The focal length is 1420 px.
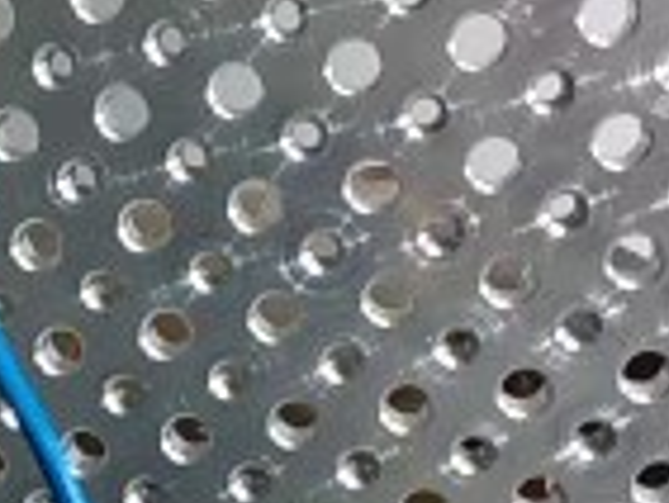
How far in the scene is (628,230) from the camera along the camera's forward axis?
0.25 metres

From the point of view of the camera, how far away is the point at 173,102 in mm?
248

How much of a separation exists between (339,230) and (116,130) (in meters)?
0.04

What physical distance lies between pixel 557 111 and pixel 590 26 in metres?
0.01

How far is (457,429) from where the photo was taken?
0.844 ft

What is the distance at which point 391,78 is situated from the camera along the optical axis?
0.807 ft

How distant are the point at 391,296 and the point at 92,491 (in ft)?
0.22

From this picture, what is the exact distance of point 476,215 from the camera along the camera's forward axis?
0.25 m

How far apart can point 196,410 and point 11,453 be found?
1.44 inches

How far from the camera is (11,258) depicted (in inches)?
9.99

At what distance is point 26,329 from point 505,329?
8.5 centimetres

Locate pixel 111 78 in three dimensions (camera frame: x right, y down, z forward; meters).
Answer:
(-0.038, -0.030, 0.247)

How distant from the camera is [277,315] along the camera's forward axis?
257mm

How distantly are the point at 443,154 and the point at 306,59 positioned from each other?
28 millimetres

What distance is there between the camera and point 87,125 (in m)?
0.25

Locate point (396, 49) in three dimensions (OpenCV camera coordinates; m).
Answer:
(0.010, -0.033, 0.245)

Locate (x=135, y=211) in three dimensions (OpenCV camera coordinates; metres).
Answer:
(-0.035, -0.007, 0.252)

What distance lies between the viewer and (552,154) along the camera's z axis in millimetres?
248
